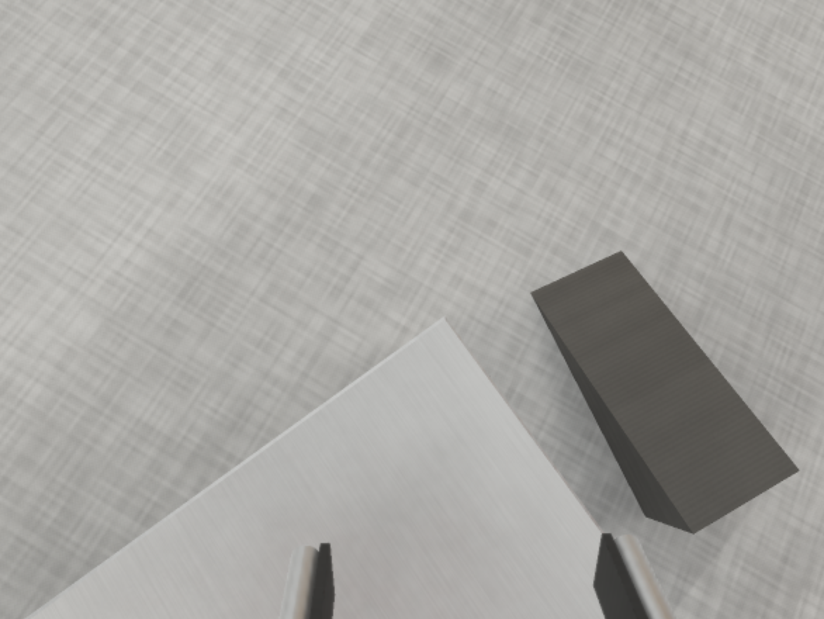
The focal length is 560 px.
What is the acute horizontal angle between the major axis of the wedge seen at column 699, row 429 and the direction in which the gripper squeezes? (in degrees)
about 66 deg
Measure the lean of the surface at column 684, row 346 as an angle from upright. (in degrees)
about 72 deg
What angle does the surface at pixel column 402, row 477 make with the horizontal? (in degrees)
about 0 deg
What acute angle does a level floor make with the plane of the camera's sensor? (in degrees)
about 12 deg
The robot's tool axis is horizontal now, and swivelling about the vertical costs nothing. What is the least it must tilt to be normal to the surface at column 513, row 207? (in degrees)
about 90 deg
